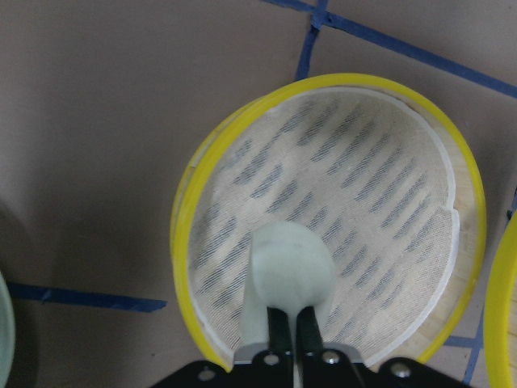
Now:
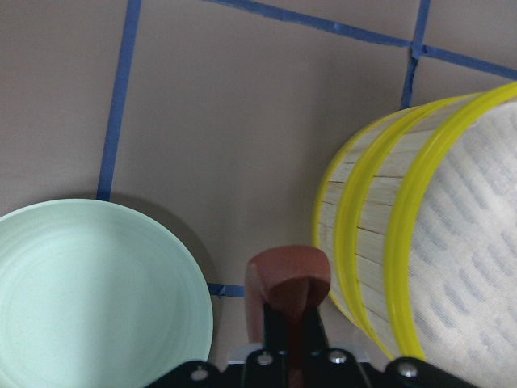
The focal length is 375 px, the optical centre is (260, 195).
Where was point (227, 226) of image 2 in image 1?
[56, 214]
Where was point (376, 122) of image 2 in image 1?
[259, 99]
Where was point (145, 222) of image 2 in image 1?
out of view
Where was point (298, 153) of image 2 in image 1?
[158, 128]
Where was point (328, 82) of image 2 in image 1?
[202, 42]
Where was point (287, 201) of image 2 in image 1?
[140, 188]
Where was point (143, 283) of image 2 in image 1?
out of view
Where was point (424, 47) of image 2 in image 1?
[328, 14]
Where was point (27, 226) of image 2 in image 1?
out of view
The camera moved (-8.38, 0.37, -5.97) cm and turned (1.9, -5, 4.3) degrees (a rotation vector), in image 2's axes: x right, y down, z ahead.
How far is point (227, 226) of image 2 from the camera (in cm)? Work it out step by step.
Match in image 1: (56, 214)
Lens distortion: small
Corrected for the turn = (56, 214) rotated by (-1.9, 5, -4.3) degrees = (98, 239)
Parallax in x = 98 - 227 = -129 px
Pixels from centre = 98 - 260 = -162 px
Depth = (focal length × move right - pixels from centre × move ahead) / parallax = (375 × (-8.38) - (-162) × (-5.97)) / (-129) = (-3142.5 - 967.14) / (-129) = -4109.64 / (-129) = 31.9 cm
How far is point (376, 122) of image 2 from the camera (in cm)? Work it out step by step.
Match in image 1: (259, 99)
Lens distortion: small
Corrected for the turn = (259, 99) rotated by (-1.9, 5, -4.3) degrees = (285, 111)
Parallax in x = 285 - 376 = -91 px
Pixels from centre = 285 - 260 = 25 px
Depth = (focal length × move right - pixels from centre × move ahead) / parallax = (375 × (-8.38) - 25 × (-5.97)) / (-91) = (-3142.5 - (-149.25)) / (-91) = -2993.25 / (-91) = 32.9 cm
